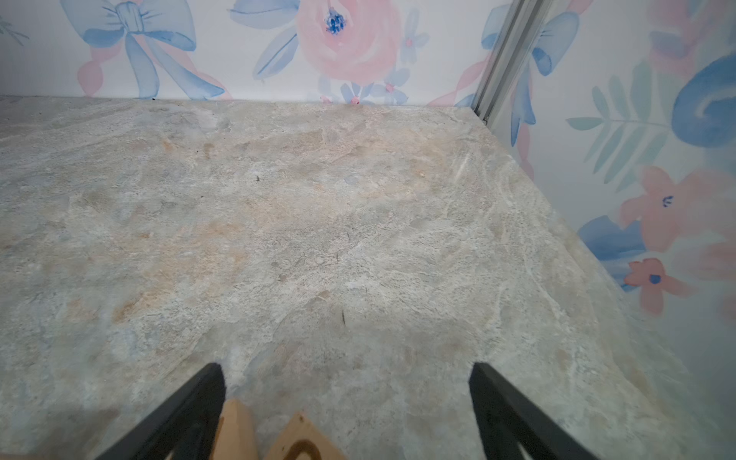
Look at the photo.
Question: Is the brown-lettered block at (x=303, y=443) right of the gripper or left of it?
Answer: Left

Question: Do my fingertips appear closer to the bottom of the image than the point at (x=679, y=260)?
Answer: Yes

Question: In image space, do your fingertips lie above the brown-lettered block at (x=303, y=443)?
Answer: Yes

